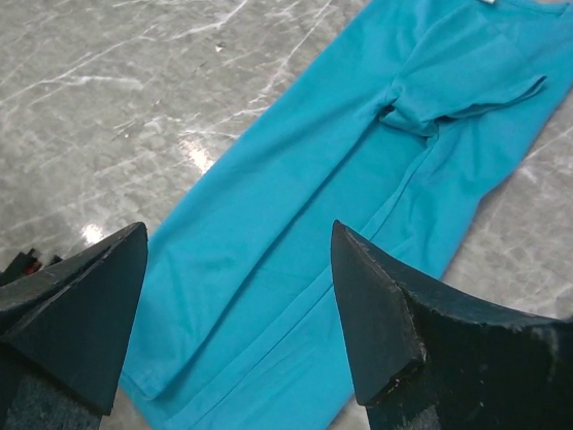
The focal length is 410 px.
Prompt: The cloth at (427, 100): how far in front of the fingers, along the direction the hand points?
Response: Approx. 0.245 m.

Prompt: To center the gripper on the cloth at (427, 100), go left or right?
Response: It's right for the cloth at (427, 100).

